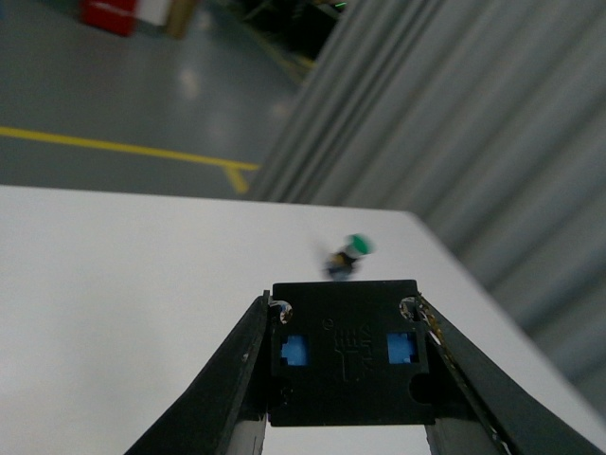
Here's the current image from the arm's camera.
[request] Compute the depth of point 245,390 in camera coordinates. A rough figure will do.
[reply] Depth: 7 cm.
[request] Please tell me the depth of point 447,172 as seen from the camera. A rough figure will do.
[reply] Depth: 91 cm.
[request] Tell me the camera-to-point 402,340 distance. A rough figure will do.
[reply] Close to 8 cm.
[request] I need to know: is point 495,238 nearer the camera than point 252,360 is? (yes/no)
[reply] No
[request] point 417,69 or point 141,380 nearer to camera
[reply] The closer one is point 141,380.
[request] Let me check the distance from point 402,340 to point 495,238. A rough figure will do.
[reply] That's roughly 84 cm.
